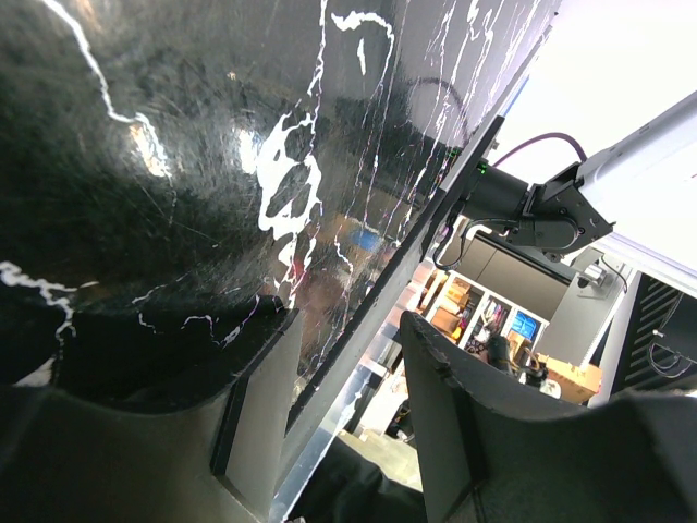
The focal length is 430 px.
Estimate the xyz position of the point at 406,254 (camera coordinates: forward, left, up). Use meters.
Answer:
(0.375, -0.050, 0.010)

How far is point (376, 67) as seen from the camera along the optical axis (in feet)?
0.36

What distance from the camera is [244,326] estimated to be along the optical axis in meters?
0.12

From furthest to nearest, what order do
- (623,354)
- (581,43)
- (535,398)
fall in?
1. (623,354)
2. (581,43)
3. (535,398)

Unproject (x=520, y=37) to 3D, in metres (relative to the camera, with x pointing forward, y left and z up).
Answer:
(0.334, -0.135, 0.181)

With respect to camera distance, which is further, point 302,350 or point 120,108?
point 302,350

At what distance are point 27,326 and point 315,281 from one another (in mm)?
112

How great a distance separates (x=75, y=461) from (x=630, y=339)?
4.63 metres

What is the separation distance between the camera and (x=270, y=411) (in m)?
0.12

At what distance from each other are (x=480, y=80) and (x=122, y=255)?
27.0cm

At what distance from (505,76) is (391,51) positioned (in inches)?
13.01

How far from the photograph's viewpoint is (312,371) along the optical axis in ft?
0.82

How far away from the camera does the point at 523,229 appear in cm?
44.2

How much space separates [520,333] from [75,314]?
401.4cm

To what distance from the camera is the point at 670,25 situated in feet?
1.70

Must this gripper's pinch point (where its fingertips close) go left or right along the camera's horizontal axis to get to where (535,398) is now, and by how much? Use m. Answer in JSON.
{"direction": "right", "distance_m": 0.035}

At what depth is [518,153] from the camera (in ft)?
2.46

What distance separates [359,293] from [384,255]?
0.03 metres

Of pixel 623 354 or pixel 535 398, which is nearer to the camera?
pixel 535 398

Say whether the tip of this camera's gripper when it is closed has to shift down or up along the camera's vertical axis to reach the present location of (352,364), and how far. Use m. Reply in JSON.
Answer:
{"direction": "down", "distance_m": 0.074}

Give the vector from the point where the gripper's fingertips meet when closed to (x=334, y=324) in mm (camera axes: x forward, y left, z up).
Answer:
(91, 7, -14)

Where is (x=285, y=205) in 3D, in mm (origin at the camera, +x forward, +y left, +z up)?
(104, 16, 15)

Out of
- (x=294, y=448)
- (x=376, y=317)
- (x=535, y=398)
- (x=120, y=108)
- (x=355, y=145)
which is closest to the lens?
(x=120, y=108)

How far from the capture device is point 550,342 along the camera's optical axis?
1070 mm

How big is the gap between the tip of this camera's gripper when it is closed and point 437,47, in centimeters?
10.3

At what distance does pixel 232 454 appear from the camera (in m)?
0.08

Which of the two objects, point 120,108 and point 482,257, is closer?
point 120,108
